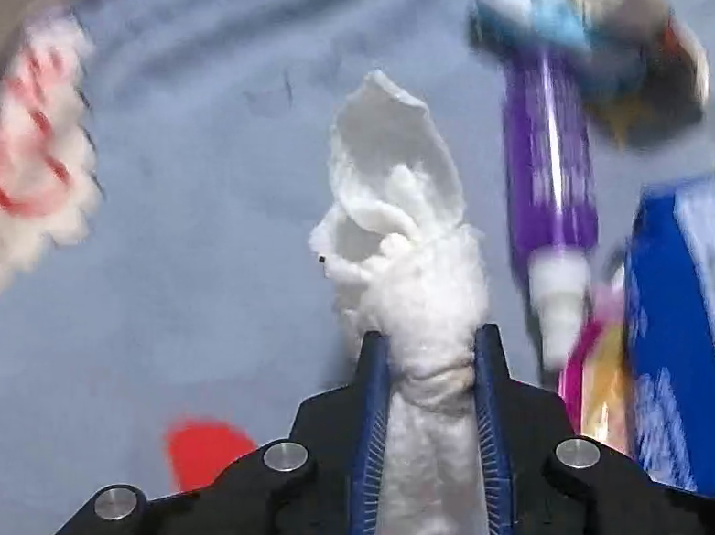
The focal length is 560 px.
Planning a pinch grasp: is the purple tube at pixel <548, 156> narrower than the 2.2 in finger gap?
yes
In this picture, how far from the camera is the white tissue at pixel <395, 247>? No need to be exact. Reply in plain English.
In this image, the depth of the white tissue at pixel <395, 247> is roughly 0.13 m.
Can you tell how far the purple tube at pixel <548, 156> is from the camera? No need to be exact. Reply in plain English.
From the viewpoint of this photo, the purple tube at pixel <548, 156> is 0.21 m away.
